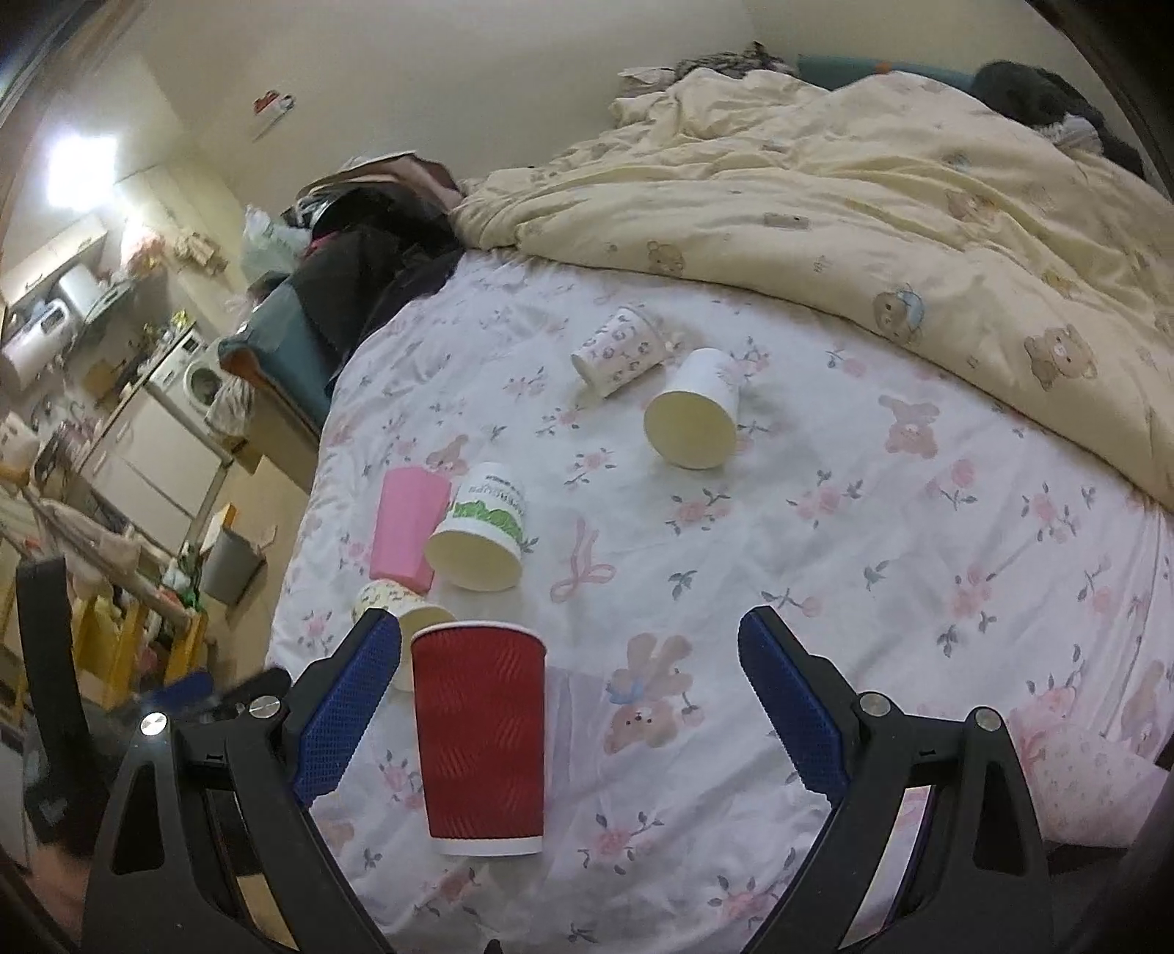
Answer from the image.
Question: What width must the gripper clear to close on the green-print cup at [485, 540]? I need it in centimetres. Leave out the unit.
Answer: 6.4

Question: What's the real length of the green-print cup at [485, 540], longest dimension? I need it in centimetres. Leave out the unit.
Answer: 9.9

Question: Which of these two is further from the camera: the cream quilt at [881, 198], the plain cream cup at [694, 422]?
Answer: cream quilt

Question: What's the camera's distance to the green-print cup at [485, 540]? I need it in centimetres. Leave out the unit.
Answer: 29.8

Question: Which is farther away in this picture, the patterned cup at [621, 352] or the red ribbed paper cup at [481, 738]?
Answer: patterned cup

